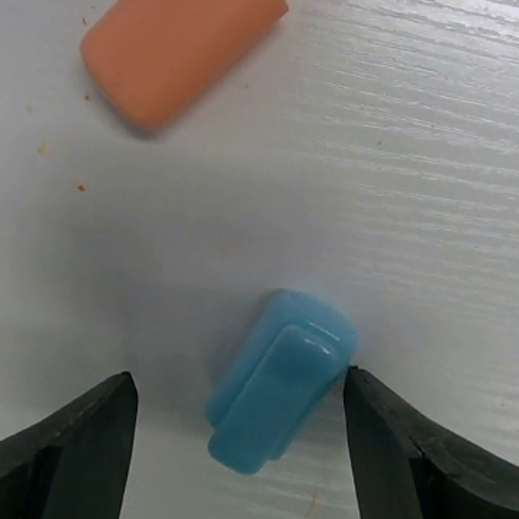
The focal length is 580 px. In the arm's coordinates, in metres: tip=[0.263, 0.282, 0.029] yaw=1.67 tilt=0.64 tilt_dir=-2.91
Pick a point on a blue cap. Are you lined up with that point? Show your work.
Blue cap: at (300, 347)
Going straight down, the gripper lands at: (239, 385)
Offset right in the picture ≈ 0.016 m
Offset up in the picture ≈ 0.013 m
Picture right, in the arm's axes = (cos(yaw), sin(yaw)) = (cos(1.67), sin(1.67)) = (-0.099, 0.995)
Picture up, in the arm's axes = (-sin(yaw), cos(yaw)) = (-0.995, -0.099)
Move = offset right × picture right + offset up × picture up = 0.016 × (-0.099, 0.995) + 0.013 × (-0.995, -0.099) = (-0.015, 0.015) m
New position = tip + move = (0.263, 0.282) + (-0.015, 0.015) = (0.248, 0.297) m
Length of the move = √((-0.015)² + 0.015²) = 0.021 m
Lined up (within 0.02 m)? 0.021 ≥ 0.02, so no
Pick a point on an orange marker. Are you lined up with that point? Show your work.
Orange marker: at (193, 13)
Going straight down, the gripper lands at: (239, 385)
Offset right in the picture ≈ -0.004 m
Offset up in the picture ≈ 0.084 m
Picture right, in the arm's axes = (cos(yaw), sin(yaw)) = (cos(1.67), sin(1.67)) = (-0.099, 0.995)
Picture up, in the arm's axes = (-sin(yaw), cos(yaw)) = (-0.995, -0.099)
Move = offset right × picture right + offset up × picture up = -0.004 × (-0.099, 0.995) + 0.084 × (-0.995, -0.099) = (-0.083, -0.012) m
New position = tip + move = (0.263, 0.282) + (-0.083, -0.012) = (0.180, 0.270) m
Length of the move = √((-0.083)² + (-0.012)²) = 0.084 m
Lined up (within 0.02 m)? 0.084 ≥ 0.02, so no
